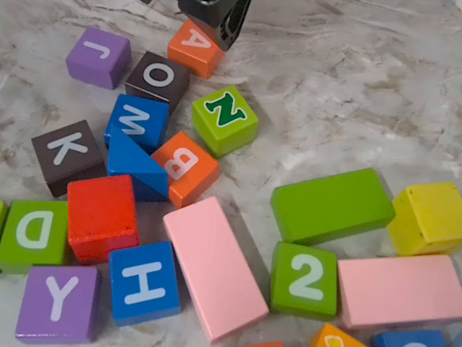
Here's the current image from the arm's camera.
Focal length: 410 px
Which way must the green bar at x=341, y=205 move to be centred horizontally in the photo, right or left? left
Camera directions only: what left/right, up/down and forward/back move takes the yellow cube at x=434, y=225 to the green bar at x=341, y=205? left 0.041 m, up 0.008 m, forward 0.017 m
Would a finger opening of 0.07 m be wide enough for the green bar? yes
